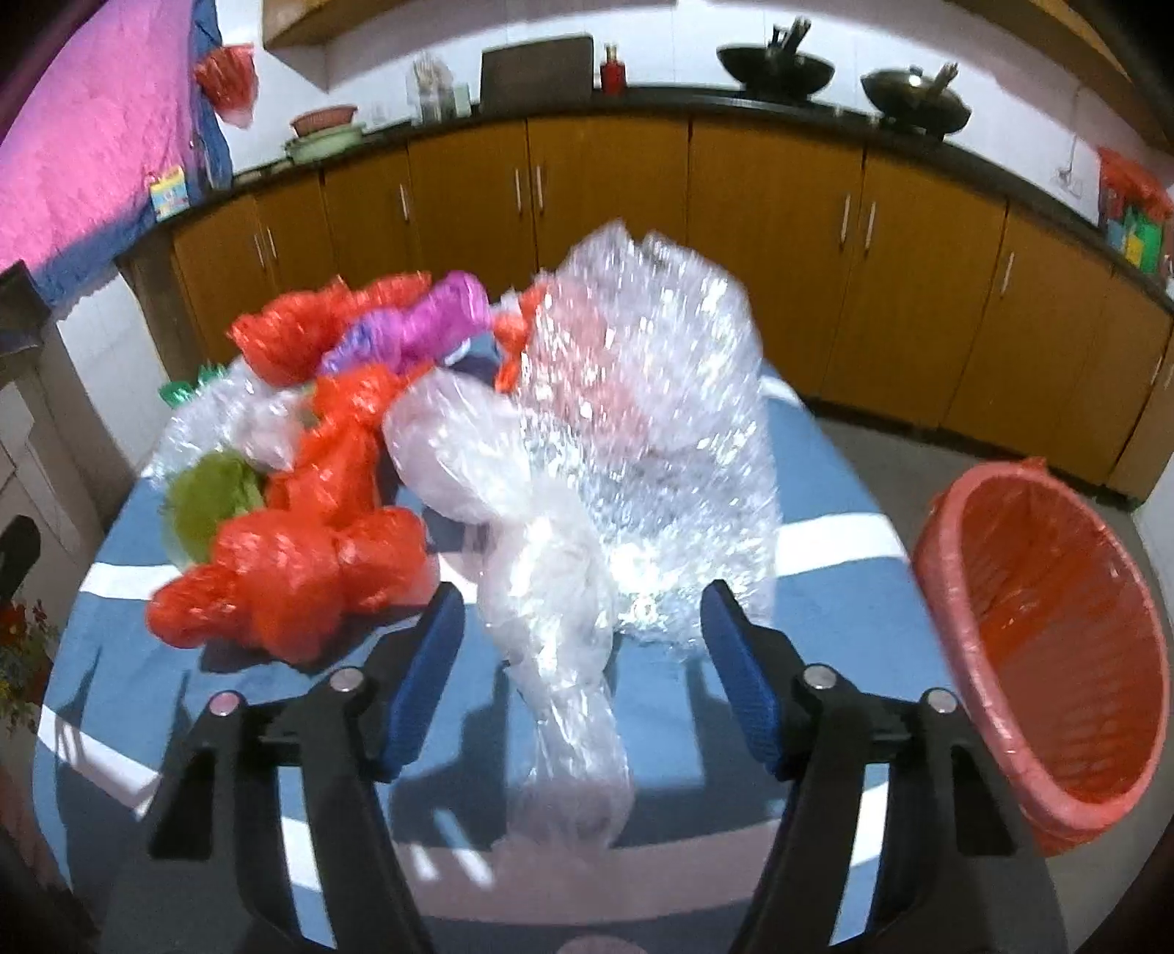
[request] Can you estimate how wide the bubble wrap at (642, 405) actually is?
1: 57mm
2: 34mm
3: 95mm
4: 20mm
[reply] 3
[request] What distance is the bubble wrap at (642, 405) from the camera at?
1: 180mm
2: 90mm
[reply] 1
